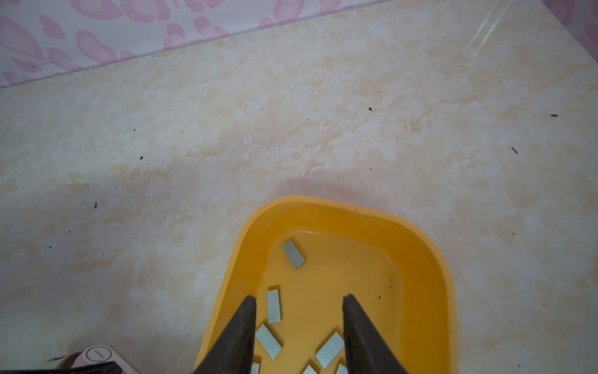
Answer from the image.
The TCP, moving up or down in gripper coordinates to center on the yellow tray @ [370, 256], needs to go 0.07 m down.
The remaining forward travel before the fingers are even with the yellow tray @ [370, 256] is 0.10 m.
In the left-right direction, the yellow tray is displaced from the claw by 0.08 m right.
